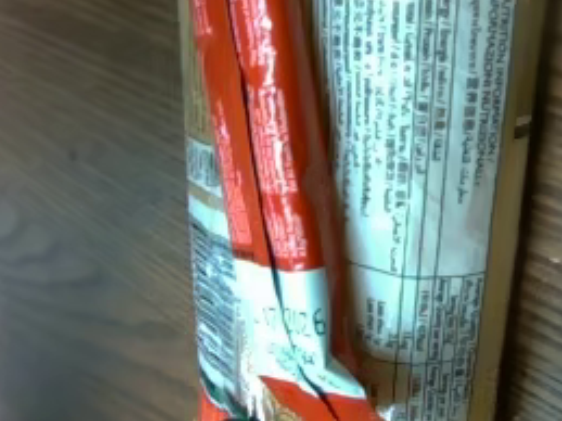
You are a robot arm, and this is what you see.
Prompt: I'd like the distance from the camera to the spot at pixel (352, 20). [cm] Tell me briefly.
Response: Close to 11.0 cm.

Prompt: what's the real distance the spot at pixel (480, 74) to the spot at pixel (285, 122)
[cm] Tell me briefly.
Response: Straight line: 3.2 cm.

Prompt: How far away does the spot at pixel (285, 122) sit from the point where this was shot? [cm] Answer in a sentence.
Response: The spot at pixel (285, 122) sits about 11.4 cm away.

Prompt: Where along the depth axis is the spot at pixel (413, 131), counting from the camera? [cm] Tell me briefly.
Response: 11.0 cm.

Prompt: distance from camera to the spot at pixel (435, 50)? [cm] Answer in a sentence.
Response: I'd estimate 10.5 cm.

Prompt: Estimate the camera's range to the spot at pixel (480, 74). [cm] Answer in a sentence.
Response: The spot at pixel (480, 74) sits about 10.6 cm away.

